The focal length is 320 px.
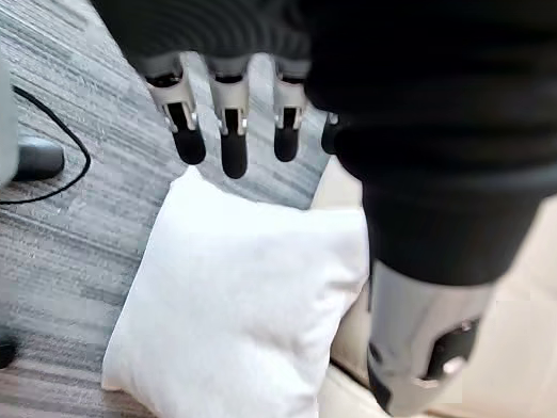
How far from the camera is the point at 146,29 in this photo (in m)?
0.072

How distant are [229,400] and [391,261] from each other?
328 mm

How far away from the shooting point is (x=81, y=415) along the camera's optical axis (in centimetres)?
52.1

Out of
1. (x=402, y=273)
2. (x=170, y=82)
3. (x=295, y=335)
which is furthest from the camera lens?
(x=295, y=335)

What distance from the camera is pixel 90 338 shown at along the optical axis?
1.719ft

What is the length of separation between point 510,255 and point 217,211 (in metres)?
0.391

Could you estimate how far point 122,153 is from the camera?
1.773 ft

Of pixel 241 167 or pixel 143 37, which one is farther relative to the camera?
pixel 241 167

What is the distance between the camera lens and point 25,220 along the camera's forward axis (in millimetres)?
478

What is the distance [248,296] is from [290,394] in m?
0.106

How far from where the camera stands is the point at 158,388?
373 mm

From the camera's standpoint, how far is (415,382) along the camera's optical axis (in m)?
0.080

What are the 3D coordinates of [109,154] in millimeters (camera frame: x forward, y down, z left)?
(531, -91, 281)

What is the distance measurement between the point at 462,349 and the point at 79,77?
61.3cm

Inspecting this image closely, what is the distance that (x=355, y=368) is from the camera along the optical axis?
362 millimetres

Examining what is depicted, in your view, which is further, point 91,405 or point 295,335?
point 91,405

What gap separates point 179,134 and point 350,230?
0.235 metres

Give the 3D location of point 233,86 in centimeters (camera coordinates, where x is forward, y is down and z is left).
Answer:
(14.4, -5.4, 2.0)

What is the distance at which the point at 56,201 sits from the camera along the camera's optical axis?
496 mm

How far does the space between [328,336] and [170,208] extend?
313mm

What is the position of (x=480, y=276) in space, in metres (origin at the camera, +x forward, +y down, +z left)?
(0.063, 0.013, -0.039)

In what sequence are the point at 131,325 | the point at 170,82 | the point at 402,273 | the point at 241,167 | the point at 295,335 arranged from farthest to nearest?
the point at 131,325 > the point at 295,335 > the point at 241,167 > the point at 170,82 > the point at 402,273

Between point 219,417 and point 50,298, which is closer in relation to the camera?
point 219,417
